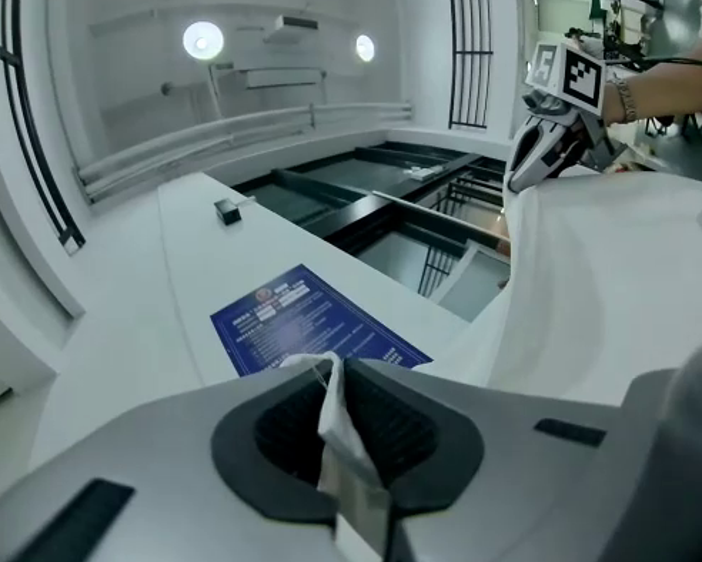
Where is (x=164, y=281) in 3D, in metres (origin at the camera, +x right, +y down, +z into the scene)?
(-0.661, 0.021, 0.624)

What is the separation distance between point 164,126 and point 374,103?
3986mm

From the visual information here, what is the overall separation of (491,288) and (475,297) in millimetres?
130

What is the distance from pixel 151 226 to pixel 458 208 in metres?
2.298

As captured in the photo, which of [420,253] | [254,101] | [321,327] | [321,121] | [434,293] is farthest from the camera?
[321,121]

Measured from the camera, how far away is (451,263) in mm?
1309

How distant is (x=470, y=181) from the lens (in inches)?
76.66

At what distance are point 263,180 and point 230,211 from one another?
86.85 inches

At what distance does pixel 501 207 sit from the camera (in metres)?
1.681

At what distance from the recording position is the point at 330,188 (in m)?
2.042

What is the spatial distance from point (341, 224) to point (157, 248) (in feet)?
3.386

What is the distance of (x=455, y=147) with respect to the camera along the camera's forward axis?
3.182 meters

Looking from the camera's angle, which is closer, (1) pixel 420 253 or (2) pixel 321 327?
(2) pixel 321 327

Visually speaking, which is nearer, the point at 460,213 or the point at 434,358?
the point at 434,358

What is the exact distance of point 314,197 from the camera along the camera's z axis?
2229mm

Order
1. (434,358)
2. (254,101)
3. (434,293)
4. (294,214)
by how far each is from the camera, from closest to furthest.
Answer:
(434,358) < (434,293) < (294,214) < (254,101)

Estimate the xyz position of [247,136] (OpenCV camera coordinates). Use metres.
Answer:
(-1.474, -2.039, 2.465)

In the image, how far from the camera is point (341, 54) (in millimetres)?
2918

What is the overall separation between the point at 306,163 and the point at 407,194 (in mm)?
2120

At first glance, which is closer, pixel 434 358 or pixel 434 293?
pixel 434 358

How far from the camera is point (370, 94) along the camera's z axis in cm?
380.3

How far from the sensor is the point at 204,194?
1.298 m

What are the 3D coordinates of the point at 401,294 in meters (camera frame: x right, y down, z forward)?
(0.131, 0.036, 0.558)
